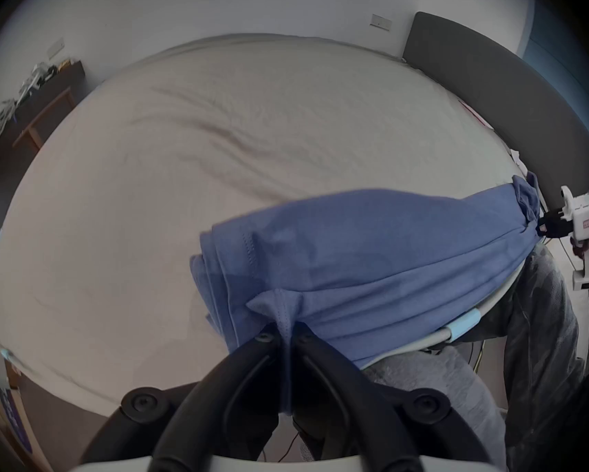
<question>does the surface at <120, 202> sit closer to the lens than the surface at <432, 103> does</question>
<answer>Yes</answer>
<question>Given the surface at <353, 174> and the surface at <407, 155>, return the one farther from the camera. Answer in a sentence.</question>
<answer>The farther one is the surface at <407, 155>.</answer>
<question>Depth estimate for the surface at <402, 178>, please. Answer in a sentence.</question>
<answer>It's 0.199 meters away.</answer>
